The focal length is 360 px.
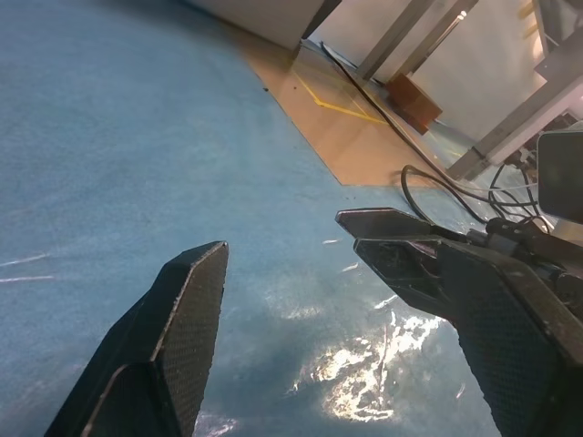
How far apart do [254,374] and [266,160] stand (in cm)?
20.5

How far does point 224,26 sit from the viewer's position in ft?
1.806

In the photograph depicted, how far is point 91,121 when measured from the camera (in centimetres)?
22.2

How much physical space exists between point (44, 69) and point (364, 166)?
361 millimetres

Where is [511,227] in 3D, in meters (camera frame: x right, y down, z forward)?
(0.100, 0.003, 0.161)

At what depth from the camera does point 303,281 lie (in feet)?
0.763

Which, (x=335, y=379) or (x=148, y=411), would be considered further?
(x=335, y=379)

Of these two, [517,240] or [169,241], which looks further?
[169,241]

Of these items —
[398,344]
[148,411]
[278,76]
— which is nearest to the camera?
[148,411]

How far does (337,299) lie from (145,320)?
0.625 ft

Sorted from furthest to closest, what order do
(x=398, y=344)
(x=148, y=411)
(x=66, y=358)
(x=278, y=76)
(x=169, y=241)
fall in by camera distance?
(x=278, y=76) > (x=398, y=344) > (x=169, y=241) > (x=66, y=358) > (x=148, y=411)

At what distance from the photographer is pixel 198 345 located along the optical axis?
0.078 meters

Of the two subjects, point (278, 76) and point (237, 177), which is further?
point (278, 76)

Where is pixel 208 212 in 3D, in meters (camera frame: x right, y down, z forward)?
(-0.052, -0.005, 0.223)

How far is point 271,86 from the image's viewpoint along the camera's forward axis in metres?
0.476

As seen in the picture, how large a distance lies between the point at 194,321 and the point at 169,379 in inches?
0.58

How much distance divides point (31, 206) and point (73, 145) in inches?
2.19

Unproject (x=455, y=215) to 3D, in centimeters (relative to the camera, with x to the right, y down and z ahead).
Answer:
(27.7, -0.9, 60.3)

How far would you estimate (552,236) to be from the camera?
0.154 meters

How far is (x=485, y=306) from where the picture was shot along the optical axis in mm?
79

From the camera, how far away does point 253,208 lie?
0.259 m

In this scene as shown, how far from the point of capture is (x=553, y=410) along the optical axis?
0.198ft

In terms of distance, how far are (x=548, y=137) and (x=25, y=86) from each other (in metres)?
0.281
